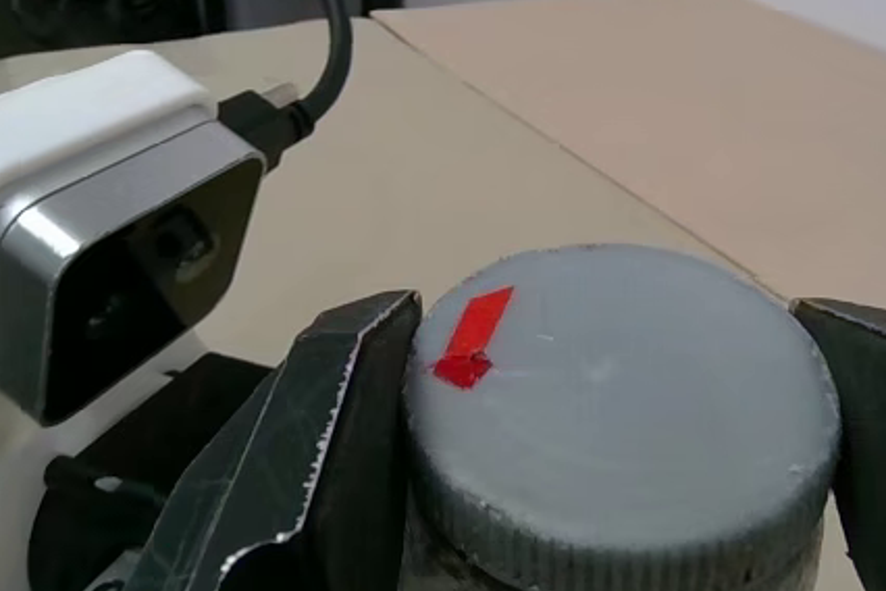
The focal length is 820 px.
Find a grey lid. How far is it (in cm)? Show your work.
Location: (639, 456)
Opposite edges: (408, 428), (839, 428)
Apparent size = 839 − 408 = 431 px
True size ≈ 4.3 cm
Distance from the camera = focal length × true size / apparent size = 820 × 4.3 / 431 = 8.2 cm
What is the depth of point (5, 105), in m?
0.11
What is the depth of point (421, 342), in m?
0.09
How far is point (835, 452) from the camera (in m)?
0.08
